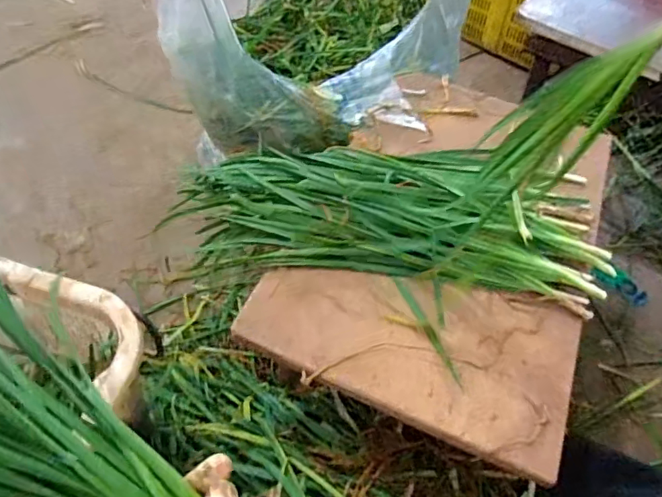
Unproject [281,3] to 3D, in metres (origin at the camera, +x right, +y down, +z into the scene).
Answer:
(-0.098, -0.485, 1.036)

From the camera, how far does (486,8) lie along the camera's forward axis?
1.428m

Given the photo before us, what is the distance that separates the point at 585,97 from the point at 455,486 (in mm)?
448

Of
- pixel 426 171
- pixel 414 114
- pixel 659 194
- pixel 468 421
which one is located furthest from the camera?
pixel 659 194

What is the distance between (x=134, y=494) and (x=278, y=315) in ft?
0.908

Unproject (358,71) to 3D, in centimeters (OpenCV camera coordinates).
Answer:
(4.2, -27.5, 81.6)

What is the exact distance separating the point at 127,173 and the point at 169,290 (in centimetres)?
30.6

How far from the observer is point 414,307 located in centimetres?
57.8

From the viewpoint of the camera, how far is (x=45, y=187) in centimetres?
109.6

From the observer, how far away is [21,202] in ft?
3.480

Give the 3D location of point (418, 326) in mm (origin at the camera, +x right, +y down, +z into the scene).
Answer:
(94, 84, 561)

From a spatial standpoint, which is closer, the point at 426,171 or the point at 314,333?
the point at 314,333

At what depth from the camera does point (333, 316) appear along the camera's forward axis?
22.35 inches

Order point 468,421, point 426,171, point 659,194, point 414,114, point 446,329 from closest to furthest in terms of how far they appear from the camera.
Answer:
point 468,421, point 446,329, point 426,171, point 414,114, point 659,194

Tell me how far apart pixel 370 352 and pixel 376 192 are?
0.198 m

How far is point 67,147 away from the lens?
117.5cm

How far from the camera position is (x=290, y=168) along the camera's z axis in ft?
2.191

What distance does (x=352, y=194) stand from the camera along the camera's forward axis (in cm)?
62.9

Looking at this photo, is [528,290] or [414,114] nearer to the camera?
[528,290]

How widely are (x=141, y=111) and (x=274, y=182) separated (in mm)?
774

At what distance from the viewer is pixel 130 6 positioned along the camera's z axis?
1493 mm

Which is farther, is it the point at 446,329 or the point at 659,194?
the point at 659,194

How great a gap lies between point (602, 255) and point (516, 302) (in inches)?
4.88
